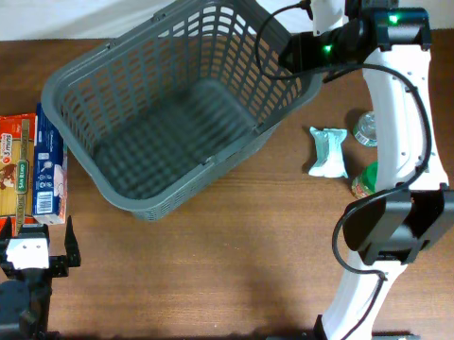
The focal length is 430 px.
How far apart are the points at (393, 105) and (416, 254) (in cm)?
19.1
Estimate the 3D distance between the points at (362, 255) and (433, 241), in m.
0.082
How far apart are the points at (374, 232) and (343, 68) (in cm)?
32.9
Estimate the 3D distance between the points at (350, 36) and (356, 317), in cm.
39.6
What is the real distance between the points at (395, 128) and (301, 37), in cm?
25.6
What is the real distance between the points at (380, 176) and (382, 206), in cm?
5.6
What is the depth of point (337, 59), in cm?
65.6
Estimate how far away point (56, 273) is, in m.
0.734
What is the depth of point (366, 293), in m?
0.594
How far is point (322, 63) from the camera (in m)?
0.692
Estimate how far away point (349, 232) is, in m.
0.568
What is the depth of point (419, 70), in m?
0.514
